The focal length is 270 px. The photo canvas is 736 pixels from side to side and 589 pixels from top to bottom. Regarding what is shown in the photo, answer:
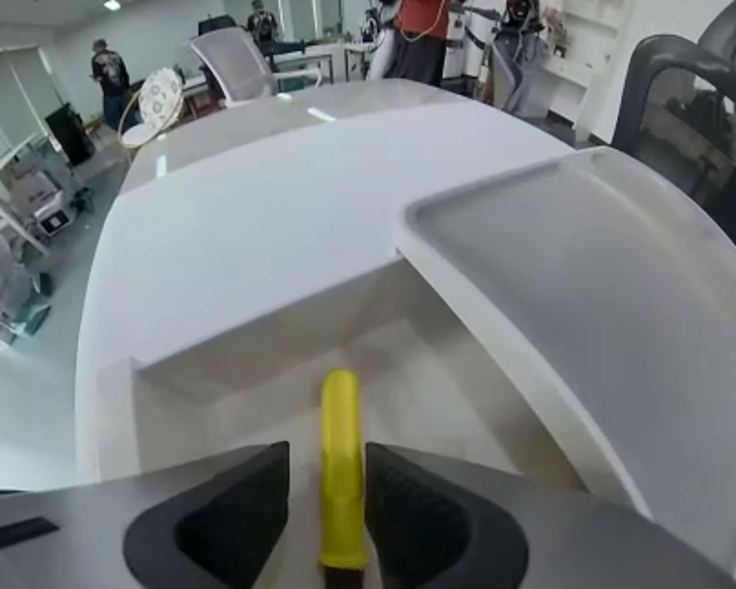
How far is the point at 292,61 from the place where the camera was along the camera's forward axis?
2.273m

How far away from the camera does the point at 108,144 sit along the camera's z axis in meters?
2.725

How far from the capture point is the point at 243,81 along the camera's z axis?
1.082 m

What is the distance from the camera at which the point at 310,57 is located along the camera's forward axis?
234.9 centimetres
